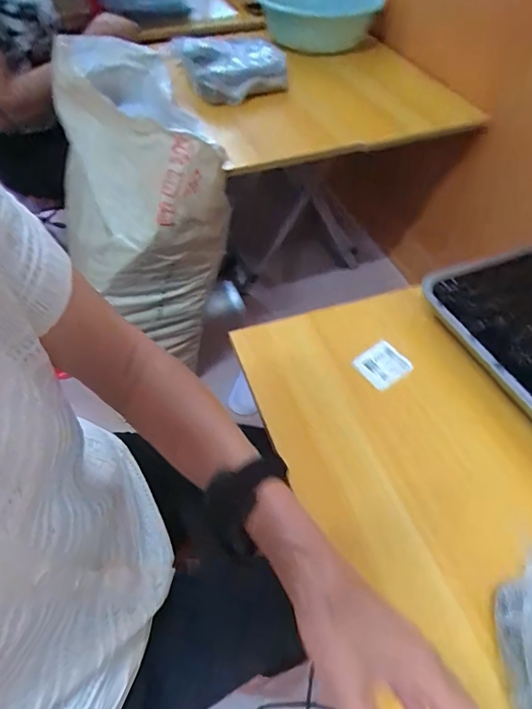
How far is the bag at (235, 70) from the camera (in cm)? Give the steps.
Edge pixels: (171, 53), (285, 53)
Actual size ≈ 21.3 cm
Size in the image = 285 − 171 = 114 px
Focal length ≈ 440 px
Depth = focal length × actual size / size in the image = 440 × 21.3 / 114 = 82.2 cm
